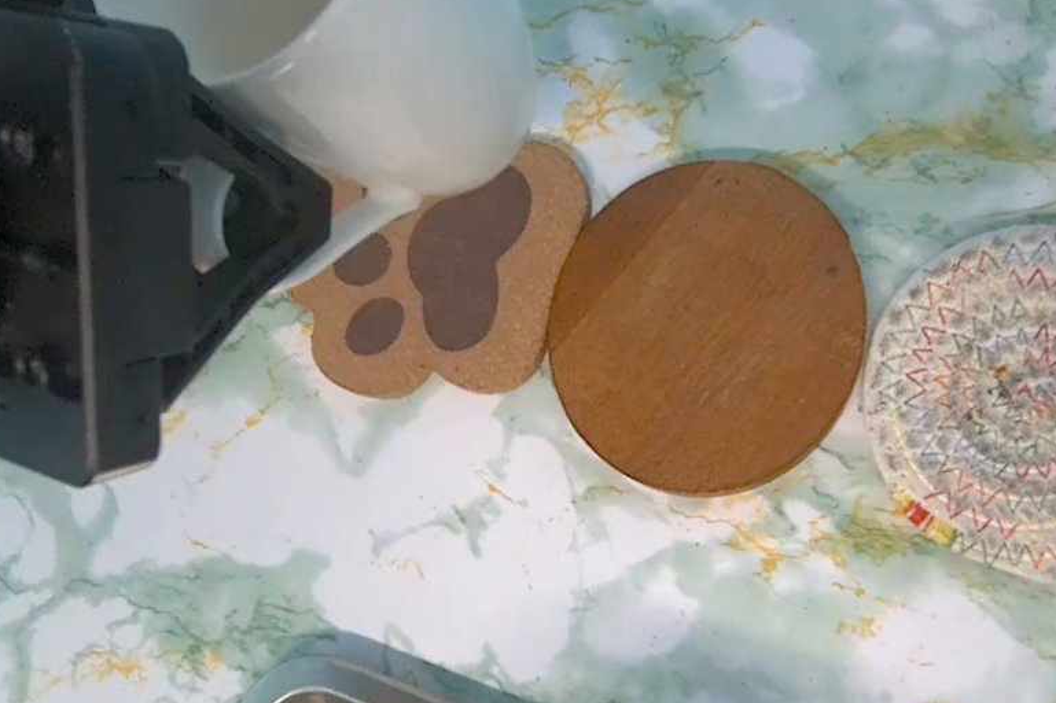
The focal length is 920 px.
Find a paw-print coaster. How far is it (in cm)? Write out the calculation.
Location: (431, 304)
Edges: (328, 378), (580, 231)
Size in the image = √((580 - 328)² + (378 - 231)²) = 292 px
Physical size ≈ 10.9 cm
Distance from the camera = focal length × physical size / size in the image = 920 × 10.9 / 292 = 34.3 cm
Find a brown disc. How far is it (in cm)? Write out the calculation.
Location: (706, 332)
Edges: (707, 162), (707, 496)
Size in the image = 496 - 162 = 334 px
Physical size ≈ 10.9 cm
Distance from the camera = focal length × physical size / size in the image = 920 × 10.9 / 334 = 30.0 cm
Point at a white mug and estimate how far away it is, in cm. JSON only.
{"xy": [322, 24], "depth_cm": 19.0}
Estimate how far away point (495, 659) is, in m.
0.326
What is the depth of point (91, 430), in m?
0.143
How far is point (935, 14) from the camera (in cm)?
32.4
